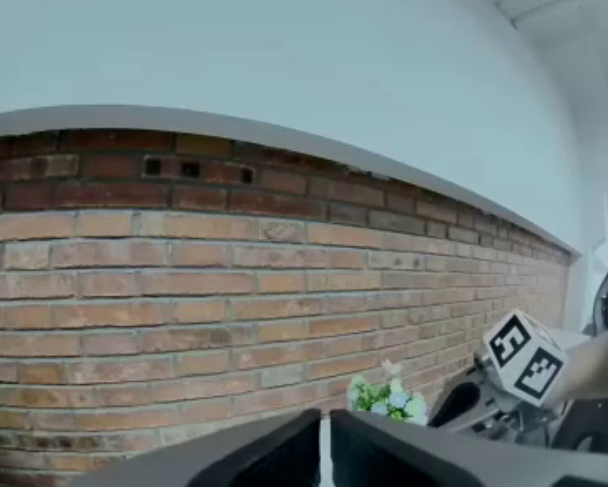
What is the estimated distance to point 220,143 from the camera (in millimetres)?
534

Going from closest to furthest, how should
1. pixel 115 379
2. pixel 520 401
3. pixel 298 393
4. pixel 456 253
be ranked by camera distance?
1. pixel 520 401
2. pixel 115 379
3. pixel 298 393
4. pixel 456 253

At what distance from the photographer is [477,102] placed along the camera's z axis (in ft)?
2.422

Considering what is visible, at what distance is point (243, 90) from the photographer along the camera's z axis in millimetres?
412

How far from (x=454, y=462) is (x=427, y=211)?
858mm

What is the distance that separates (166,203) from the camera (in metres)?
0.485

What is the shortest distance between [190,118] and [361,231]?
0.481 m

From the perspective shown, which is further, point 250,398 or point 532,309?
point 532,309

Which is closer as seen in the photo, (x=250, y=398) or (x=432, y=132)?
(x=250, y=398)

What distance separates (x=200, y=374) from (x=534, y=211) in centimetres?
148.6

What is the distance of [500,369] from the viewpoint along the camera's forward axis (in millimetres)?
209

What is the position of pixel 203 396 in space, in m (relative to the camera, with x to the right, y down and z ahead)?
(-0.233, 0.337, 0.479)

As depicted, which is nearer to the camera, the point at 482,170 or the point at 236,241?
the point at 236,241

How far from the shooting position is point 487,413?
0.681ft

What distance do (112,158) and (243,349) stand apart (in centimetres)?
49.5

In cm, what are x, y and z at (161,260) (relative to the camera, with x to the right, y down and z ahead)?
(-28.8, 2.6, 47.5)

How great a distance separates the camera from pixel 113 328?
0.423 metres

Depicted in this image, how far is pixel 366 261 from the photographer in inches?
26.90

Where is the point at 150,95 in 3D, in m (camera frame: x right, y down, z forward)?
(-0.241, -0.242, 0.349)

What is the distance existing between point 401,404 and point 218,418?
0.422 m

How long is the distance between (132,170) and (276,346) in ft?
1.636

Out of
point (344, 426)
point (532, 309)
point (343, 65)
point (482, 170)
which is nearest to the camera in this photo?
point (344, 426)

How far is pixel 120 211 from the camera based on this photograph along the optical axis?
447 millimetres
